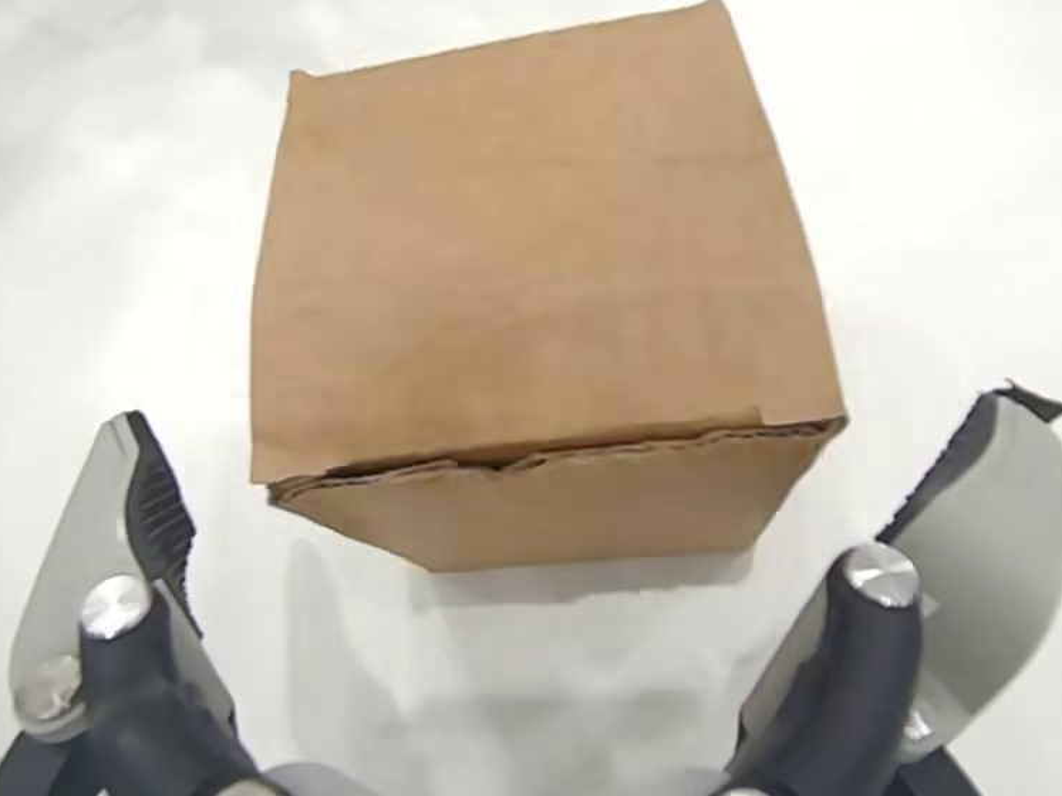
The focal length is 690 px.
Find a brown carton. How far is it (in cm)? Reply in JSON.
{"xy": [539, 327], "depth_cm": 9.4}
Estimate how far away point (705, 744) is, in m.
0.15
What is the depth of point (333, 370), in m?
0.10
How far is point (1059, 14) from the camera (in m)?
0.20
